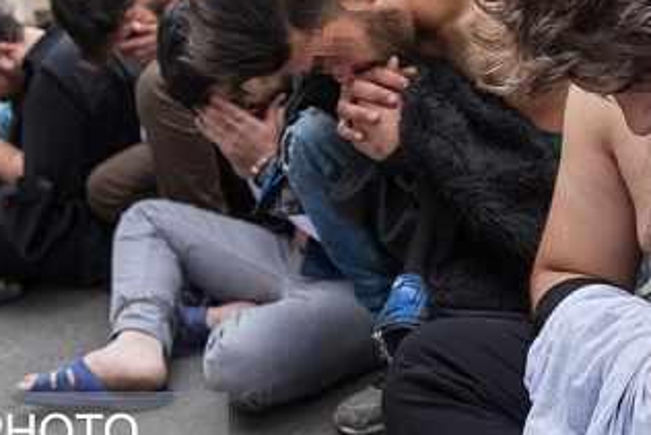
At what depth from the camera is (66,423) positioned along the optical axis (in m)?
2.41

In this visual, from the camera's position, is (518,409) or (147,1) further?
(147,1)

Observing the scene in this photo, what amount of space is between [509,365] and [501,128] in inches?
23.9

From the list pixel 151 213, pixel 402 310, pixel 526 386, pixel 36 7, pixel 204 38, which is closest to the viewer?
pixel 526 386

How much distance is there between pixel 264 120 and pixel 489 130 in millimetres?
811

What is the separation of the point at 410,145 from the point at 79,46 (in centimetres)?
173

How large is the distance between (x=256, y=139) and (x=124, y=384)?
2.22 ft

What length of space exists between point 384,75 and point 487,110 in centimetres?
25

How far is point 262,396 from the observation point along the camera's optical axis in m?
2.26

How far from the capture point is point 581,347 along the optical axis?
118cm

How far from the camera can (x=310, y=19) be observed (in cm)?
210

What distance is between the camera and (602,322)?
1.20 meters

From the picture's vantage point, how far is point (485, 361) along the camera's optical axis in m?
1.39

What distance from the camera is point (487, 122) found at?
6.14 feet

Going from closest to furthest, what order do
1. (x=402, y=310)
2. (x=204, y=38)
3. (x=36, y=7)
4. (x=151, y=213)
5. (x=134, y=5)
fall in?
(x=402, y=310) → (x=204, y=38) → (x=151, y=213) → (x=134, y=5) → (x=36, y=7)

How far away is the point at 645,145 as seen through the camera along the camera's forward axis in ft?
4.25

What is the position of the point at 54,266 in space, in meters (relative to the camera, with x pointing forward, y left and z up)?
(3.45, 0.90, -0.16)

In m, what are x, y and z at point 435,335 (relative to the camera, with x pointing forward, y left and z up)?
(1.44, -0.16, -0.17)

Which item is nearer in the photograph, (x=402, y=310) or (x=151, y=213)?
(x=402, y=310)

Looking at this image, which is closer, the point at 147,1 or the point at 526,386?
the point at 526,386

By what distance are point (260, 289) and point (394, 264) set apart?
1.98ft

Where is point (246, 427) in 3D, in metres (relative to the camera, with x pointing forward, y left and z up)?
(2.28, 0.17, -0.47)

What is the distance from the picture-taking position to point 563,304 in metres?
1.26
